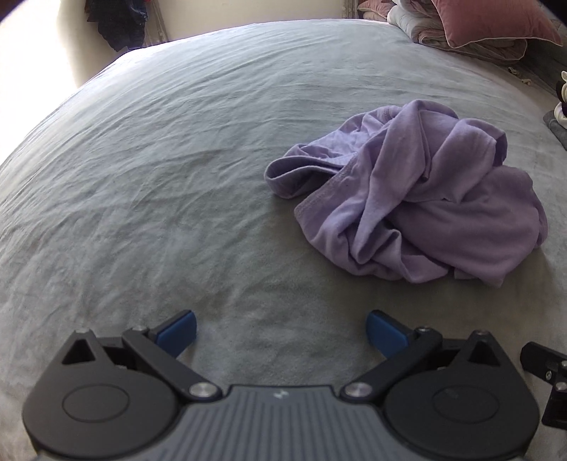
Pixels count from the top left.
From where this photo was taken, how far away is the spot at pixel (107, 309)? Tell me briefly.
Close to 15.9 cm.
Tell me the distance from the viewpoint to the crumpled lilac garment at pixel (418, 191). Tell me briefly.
14.4 cm, roughly.
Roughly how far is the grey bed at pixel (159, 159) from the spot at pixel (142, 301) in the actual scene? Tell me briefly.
Straight line: 17.2 cm.
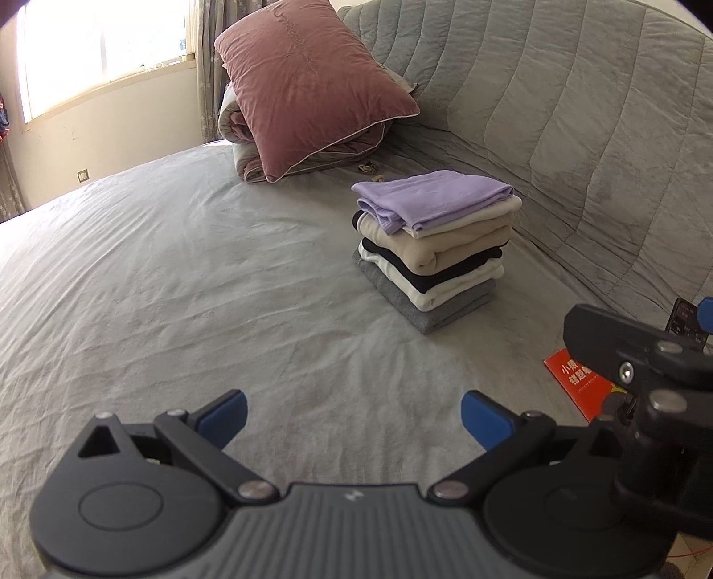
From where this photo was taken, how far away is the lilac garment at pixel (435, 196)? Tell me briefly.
Close to 41.4 cm.
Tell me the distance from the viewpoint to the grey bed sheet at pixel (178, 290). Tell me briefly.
53.0 cm, roughly.
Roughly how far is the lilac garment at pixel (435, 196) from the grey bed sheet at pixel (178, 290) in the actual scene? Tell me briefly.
Straight line: 44.7 cm.
